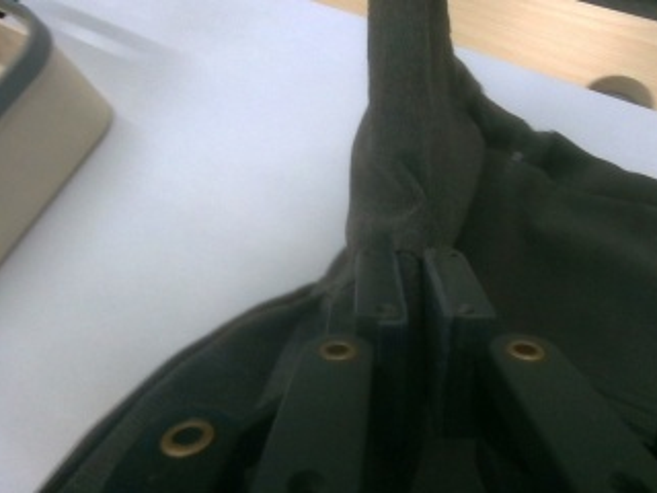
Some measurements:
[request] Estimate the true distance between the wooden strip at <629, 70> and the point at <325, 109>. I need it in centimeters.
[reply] About 23.9 centimeters.
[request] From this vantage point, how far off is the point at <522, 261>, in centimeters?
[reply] About 25.3 centimeters.
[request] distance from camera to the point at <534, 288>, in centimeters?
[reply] About 24.6 centimeters.
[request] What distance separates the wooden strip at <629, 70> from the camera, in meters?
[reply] About 0.326 meters.
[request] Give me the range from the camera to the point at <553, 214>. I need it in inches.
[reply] About 10.2 inches.
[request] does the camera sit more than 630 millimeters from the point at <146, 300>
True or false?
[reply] False.
